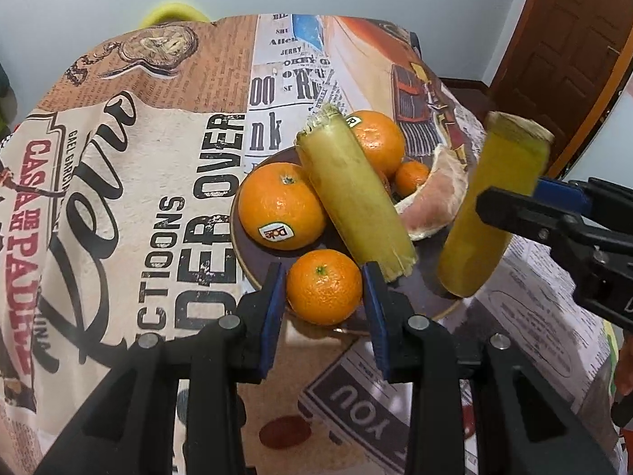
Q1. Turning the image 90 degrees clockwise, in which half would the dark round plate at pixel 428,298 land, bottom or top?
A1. bottom

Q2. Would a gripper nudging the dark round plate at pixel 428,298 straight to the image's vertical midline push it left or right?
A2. left

